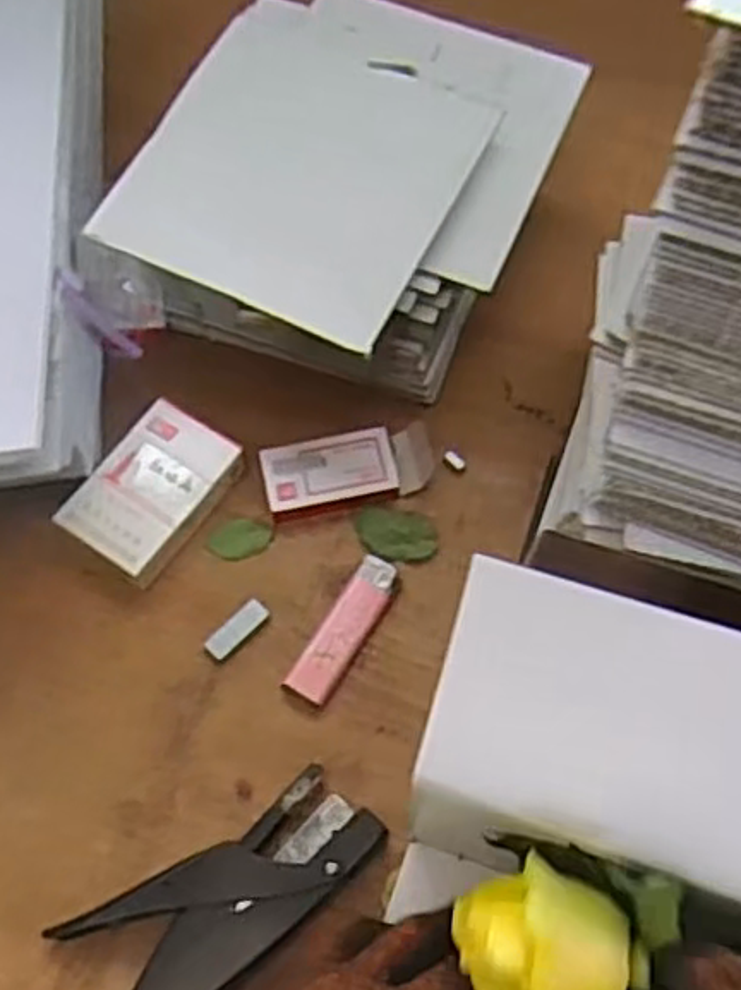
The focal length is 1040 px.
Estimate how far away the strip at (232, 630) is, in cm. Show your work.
Edges: (208, 657), (264, 604)
Real size ~ 3.8 cm
Size in the image = sqrt((264 - 208)**2 + (657 - 604)**2) = 77 px
Distance from the camera = focal length * real size / size in the image = 1040 * 3.8 / 77 = 51.3 cm
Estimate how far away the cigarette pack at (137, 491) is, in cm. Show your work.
Edges: (208, 425), (98, 554)
Real size ~ 8.8 cm
Size in the image = sqrt((208 - 98)**2 + (554 - 425)**2) = 170 px
Distance from the camera = focal length * real size / size in the image = 1040 * 8.8 / 170 = 53.8 cm
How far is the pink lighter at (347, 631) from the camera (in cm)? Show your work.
Edges: (388, 563), (299, 699)
Real size ~ 8.1 cm
Size in the image = sqrt((388 - 299)**2 + (699 - 563)**2) = 163 px
Distance from the camera = focal length * real size / size in the image = 1040 * 8.1 / 163 = 51.7 cm
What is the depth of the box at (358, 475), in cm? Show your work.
Edges: (262, 483), (435, 455)
Real size ~ 9.2 cm
Size in the image = sqrt((435 - 262)**2 + (483 - 455)**2) = 175 px
Distance from the camera = focal length * real size / size in the image = 1040 * 9.2 / 175 = 54.7 cm
